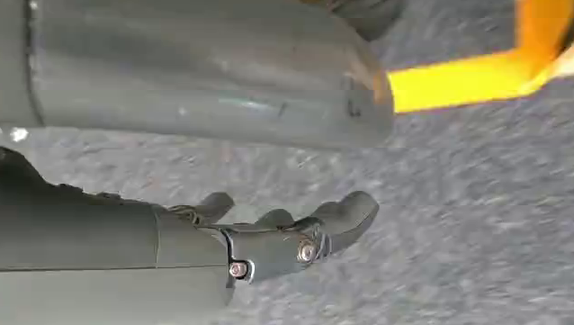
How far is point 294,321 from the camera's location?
0.65m

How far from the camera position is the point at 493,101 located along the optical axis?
1.604 feet

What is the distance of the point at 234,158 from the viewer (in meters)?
0.67

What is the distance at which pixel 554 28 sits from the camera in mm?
449

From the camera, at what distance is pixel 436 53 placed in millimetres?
504

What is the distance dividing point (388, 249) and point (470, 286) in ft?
0.38

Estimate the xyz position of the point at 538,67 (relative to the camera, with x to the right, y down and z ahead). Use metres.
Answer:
(0.286, -0.108, 0.458)

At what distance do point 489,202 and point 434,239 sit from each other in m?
0.09

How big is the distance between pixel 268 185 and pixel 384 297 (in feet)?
0.82

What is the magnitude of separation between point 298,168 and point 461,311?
0.31 metres

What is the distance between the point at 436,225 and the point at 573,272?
0.16 meters

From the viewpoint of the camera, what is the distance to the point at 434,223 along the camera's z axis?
53.4 cm

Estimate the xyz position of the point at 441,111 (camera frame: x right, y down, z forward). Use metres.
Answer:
(0.199, -0.066, 0.515)

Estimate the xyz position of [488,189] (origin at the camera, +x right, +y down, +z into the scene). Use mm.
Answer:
(254, 35, 501)

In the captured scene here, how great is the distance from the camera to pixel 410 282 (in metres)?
0.56

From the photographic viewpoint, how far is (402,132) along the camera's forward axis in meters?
0.54

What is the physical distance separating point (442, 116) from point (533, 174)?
0.13 meters

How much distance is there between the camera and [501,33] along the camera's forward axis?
0.47 m
